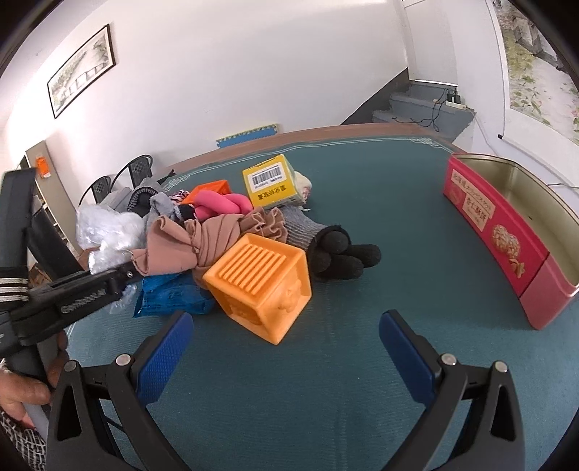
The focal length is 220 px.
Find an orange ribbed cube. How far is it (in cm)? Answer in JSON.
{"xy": [262, 286], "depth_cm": 13.2}
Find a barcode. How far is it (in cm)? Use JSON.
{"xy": [271, 181], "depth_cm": 20.5}
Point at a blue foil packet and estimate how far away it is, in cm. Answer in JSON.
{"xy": [169, 297], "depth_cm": 18.5}
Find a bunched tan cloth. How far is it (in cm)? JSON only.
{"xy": [187, 246], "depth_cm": 16.0}
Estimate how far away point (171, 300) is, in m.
0.183
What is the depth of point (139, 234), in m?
0.144
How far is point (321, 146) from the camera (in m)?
0.487
